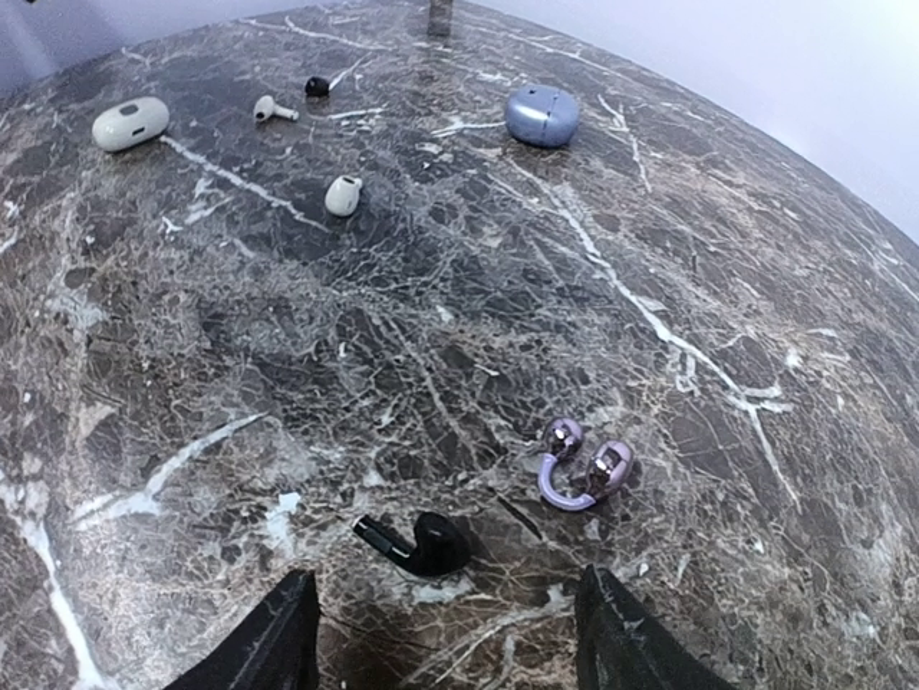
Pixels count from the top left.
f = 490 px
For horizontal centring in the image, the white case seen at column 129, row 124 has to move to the right.
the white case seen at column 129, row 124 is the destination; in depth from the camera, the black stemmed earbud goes farther
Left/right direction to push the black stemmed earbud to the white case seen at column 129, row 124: left.
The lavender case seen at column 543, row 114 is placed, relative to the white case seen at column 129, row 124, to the right in this shot.
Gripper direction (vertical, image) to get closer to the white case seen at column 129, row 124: up.
